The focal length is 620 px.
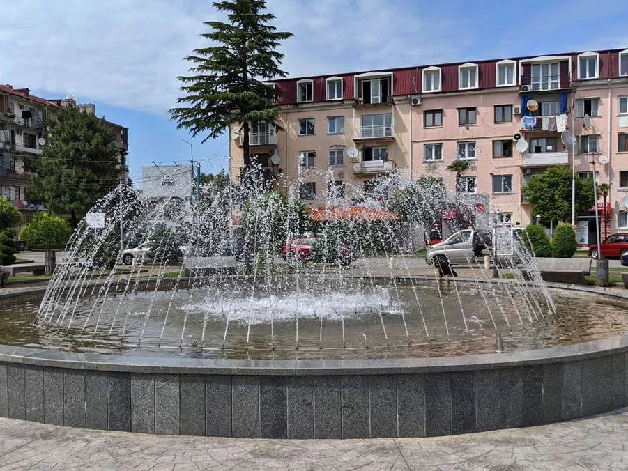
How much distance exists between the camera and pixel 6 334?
26.5ft

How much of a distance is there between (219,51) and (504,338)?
1298 inches

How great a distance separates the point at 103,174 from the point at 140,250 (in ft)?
65.4

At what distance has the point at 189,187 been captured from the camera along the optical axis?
35959 millimetres

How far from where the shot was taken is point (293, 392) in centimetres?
486

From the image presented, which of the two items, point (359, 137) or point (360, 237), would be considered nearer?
point (360, 237)

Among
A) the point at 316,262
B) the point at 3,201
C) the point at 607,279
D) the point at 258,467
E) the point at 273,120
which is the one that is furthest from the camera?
the point at 273,120

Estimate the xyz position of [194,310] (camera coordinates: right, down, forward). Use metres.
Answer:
(-2.08, 1.30, 10.69)

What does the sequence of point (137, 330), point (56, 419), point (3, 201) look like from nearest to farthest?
1. point (56, 419)
2. point (137, 330)
3. point (3, 201)

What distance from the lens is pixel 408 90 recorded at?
44.6 meters

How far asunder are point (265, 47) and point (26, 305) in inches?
1183

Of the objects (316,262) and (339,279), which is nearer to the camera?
(339,279)

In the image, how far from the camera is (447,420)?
196 inches

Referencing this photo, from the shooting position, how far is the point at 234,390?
16.0ft

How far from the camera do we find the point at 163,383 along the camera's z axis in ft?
16.2

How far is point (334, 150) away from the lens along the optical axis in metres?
46.2

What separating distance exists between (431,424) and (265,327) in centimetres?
415

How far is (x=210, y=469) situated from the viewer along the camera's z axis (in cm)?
427

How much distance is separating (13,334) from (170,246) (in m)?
22.1

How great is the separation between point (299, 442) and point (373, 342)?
9.34ft

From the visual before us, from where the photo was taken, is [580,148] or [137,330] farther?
[580,148]

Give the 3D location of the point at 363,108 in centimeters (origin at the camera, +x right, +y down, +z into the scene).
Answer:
(362, -934, 4554)

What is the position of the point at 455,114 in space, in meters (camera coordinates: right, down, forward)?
(9.90, -8.47, 43.60)
